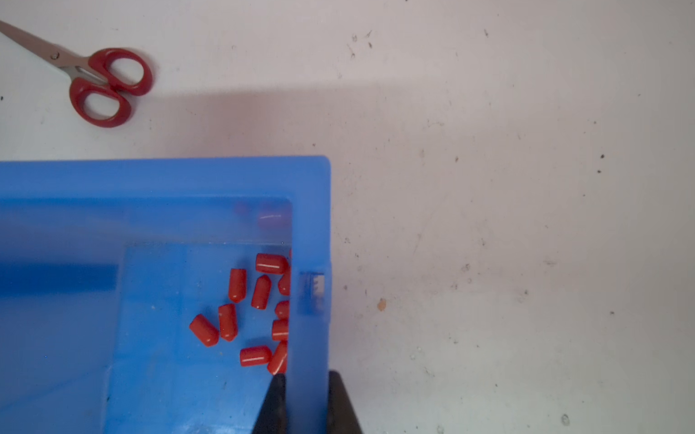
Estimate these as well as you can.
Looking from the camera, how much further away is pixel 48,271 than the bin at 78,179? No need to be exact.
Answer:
Roughly 0.05 m.
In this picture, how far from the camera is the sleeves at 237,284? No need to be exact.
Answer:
Roughly 0.19 m.
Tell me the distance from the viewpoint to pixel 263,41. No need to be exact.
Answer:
Roughly 0.26 m.
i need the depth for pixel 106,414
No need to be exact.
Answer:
Roughly 0.18 m.
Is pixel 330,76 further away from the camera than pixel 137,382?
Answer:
Yes.
